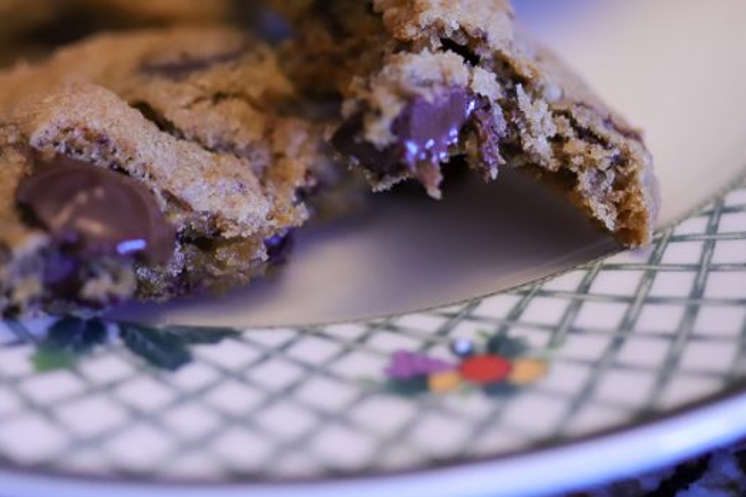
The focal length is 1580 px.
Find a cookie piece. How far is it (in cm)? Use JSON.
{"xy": [97, 177], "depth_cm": 17.1}
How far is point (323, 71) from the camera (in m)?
0.204
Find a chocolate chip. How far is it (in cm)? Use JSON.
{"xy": [96, 212], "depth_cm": 16.7}
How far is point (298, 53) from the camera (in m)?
0.207
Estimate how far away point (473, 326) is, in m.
0.176
